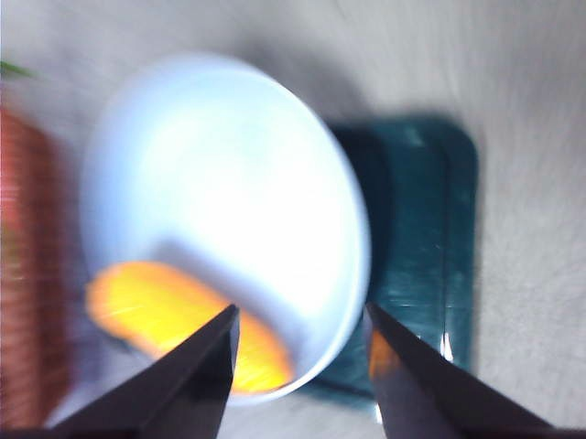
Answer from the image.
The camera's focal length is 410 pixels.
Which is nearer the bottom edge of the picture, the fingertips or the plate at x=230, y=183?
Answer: the fingertips
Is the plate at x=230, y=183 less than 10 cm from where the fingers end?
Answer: no
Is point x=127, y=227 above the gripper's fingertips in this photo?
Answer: yes
